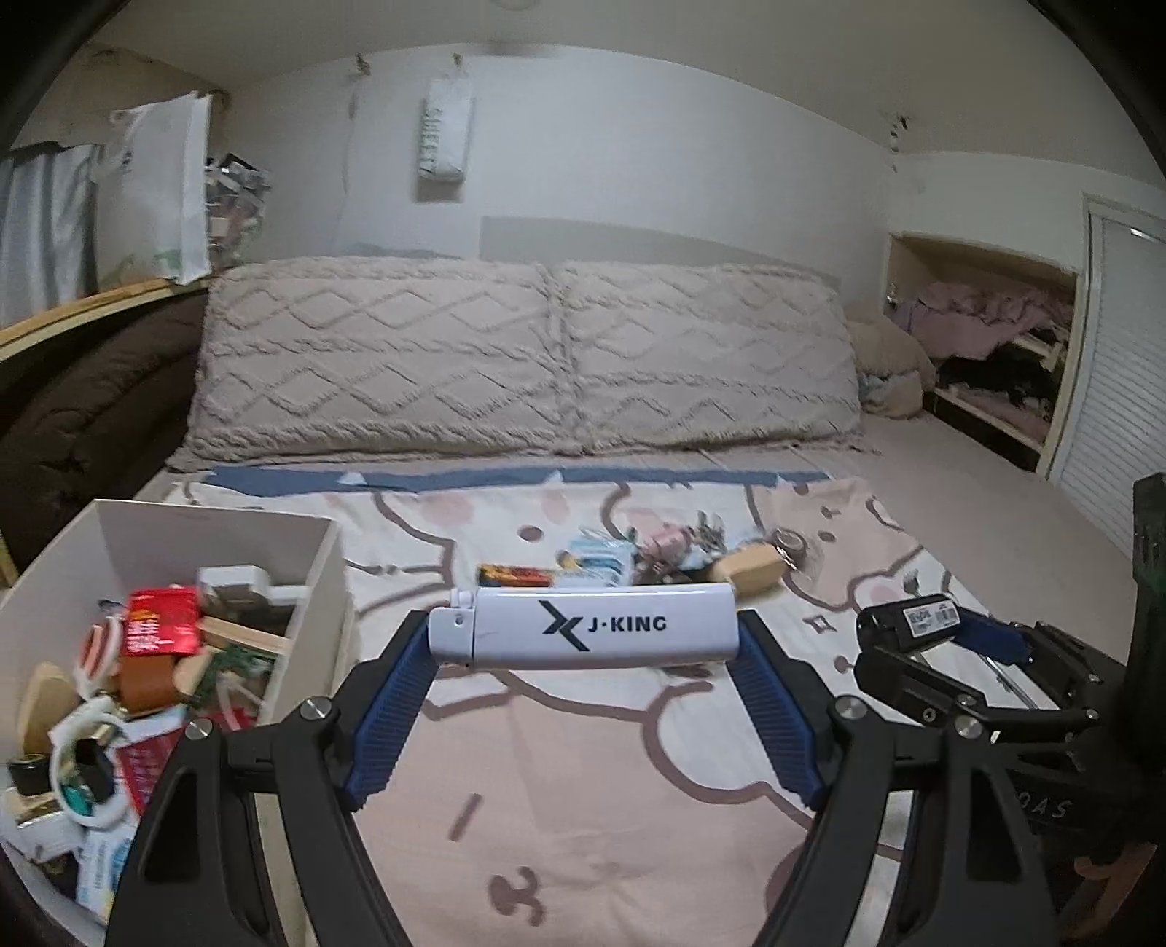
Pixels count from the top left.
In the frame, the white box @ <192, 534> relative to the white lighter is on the left.
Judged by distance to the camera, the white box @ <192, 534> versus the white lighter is farther.
